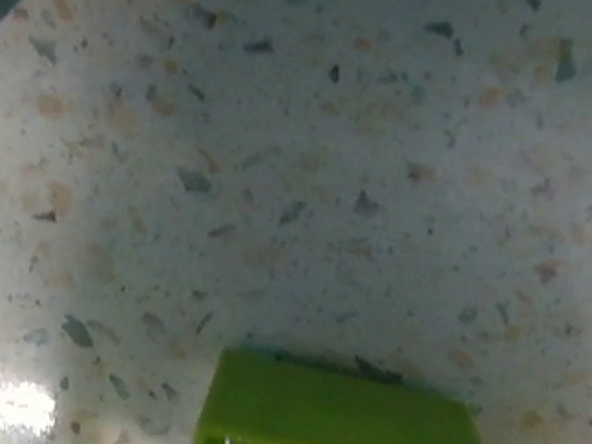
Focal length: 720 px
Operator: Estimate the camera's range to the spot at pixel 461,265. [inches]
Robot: 3.5 inches
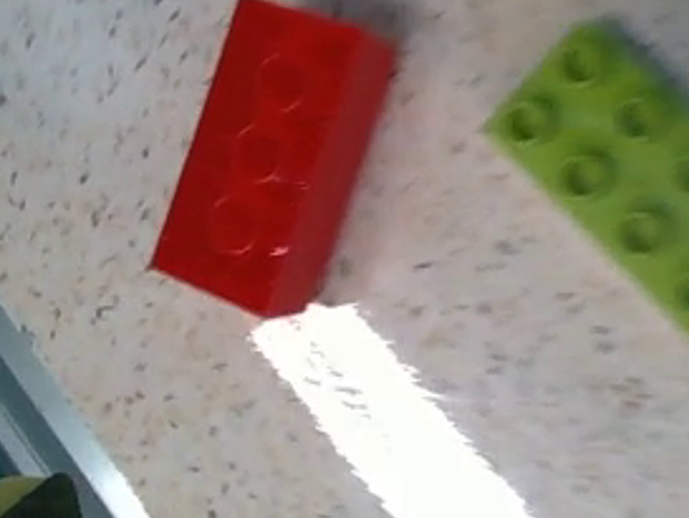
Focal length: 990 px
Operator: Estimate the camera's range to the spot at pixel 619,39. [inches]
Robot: 7.9 inches
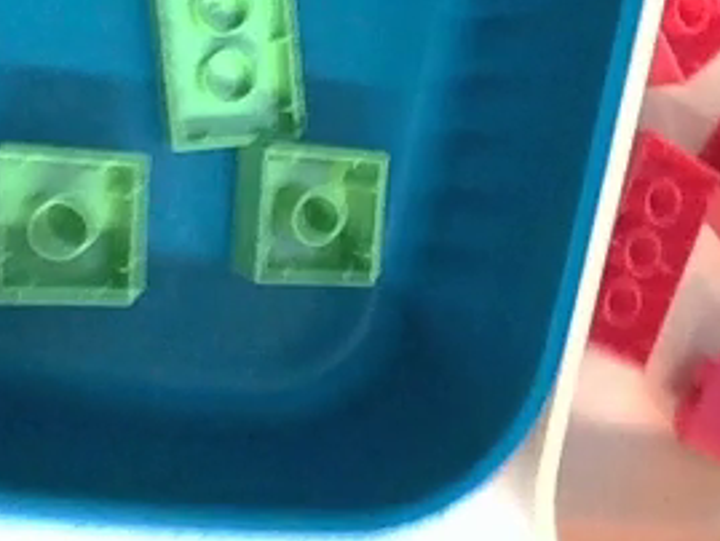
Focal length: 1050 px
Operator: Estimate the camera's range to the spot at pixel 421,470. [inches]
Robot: 9.5 inches
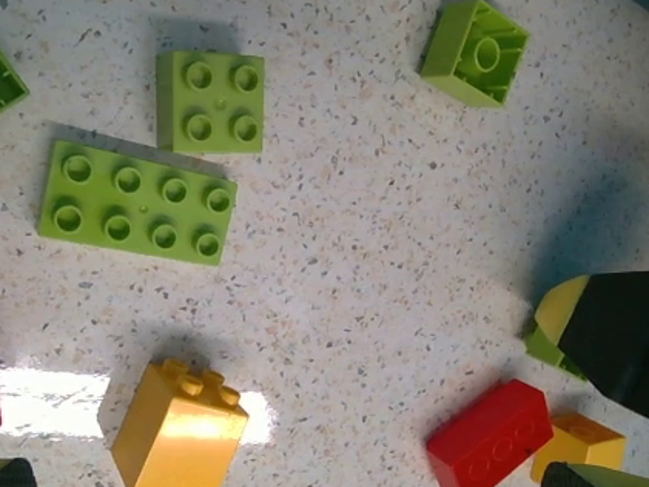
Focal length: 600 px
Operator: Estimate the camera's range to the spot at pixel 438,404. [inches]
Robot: 11.9 inches
